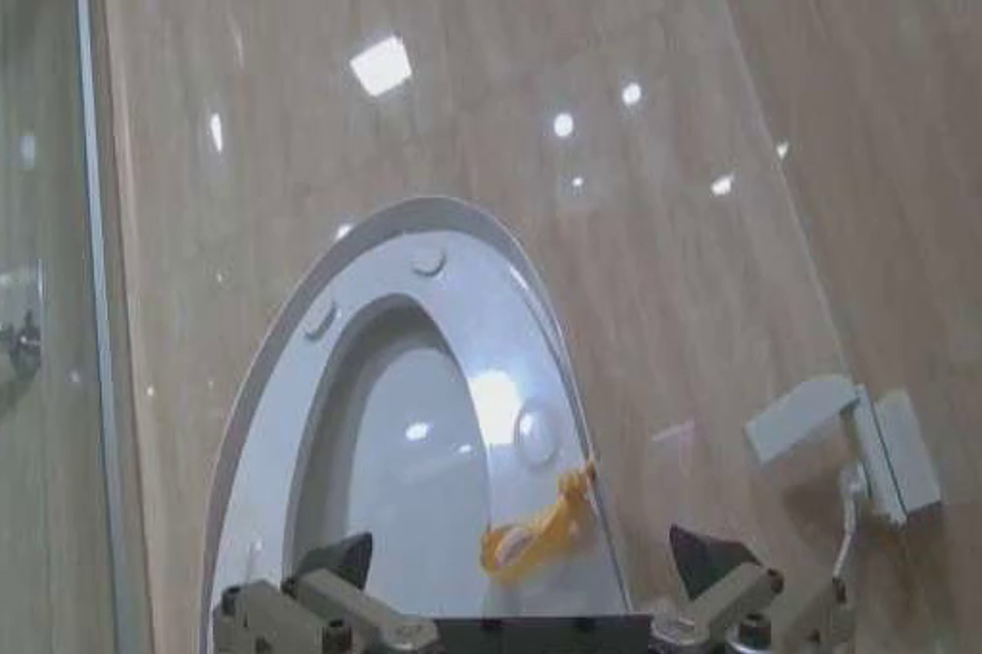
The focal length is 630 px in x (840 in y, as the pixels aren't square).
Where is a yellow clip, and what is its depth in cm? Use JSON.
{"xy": [514, 547], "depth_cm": 44.6}
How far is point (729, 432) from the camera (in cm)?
76.2
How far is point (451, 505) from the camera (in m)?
0.549
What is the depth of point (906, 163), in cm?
47.4
